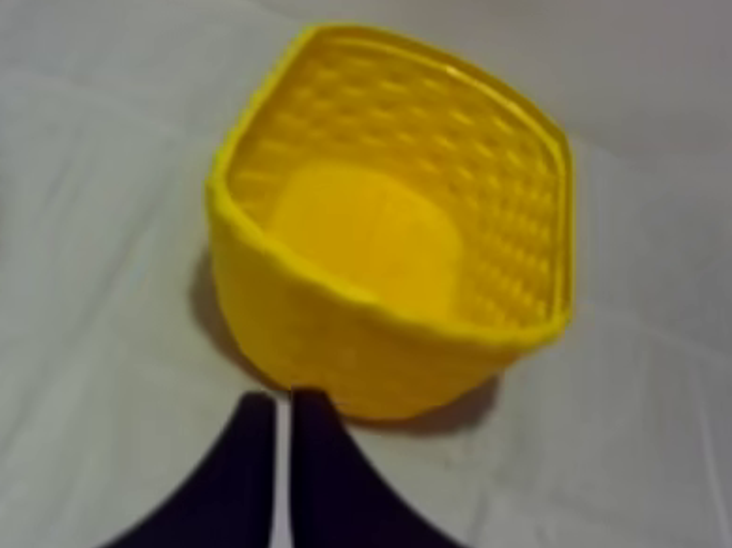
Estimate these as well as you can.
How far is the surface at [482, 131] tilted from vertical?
9 degrees
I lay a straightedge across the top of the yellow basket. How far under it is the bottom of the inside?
10.5 cm
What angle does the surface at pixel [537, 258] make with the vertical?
13 degrees
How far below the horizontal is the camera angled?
47 degrees
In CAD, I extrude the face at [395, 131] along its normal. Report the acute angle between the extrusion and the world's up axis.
82 degrees
